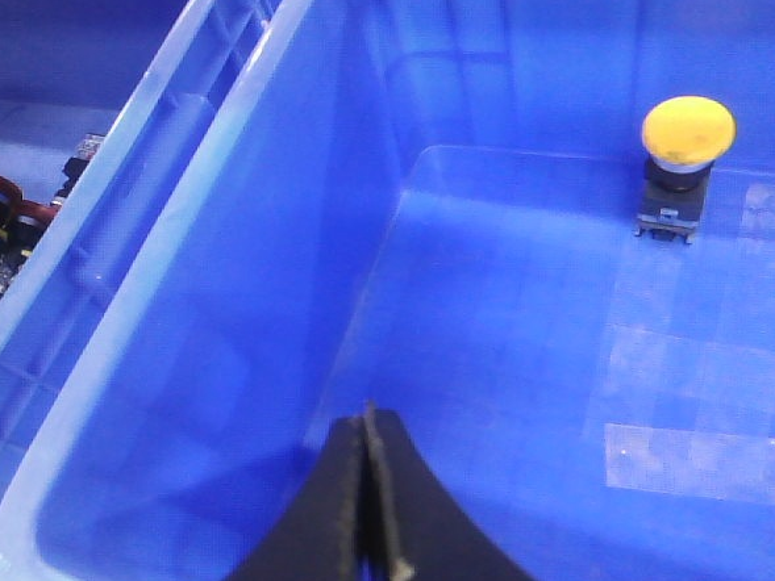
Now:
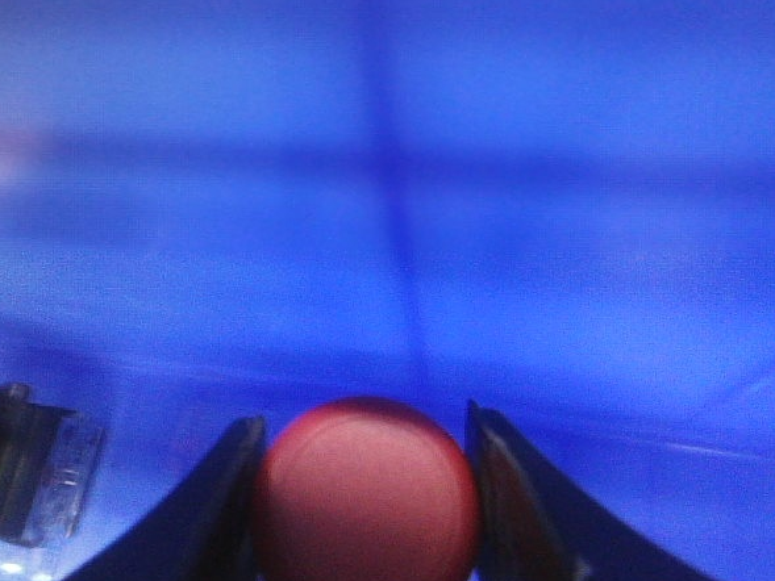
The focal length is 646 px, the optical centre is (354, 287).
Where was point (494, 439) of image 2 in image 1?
on the gripper
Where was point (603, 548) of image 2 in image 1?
on the gripper
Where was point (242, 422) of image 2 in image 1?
on the gripper
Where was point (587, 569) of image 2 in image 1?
on the gripper
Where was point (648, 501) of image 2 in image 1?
out of view
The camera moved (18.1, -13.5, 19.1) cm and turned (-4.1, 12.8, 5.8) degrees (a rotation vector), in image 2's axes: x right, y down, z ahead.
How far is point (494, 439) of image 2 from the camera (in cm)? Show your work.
Match in image 1: it moves with the camera, so can't triangulate
Estimated depth: about 9.9 cm
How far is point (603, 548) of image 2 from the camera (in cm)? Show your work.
Match in image 1: it moves with the camera, so can't triangulate
Estimated depth: about 7.2 cm
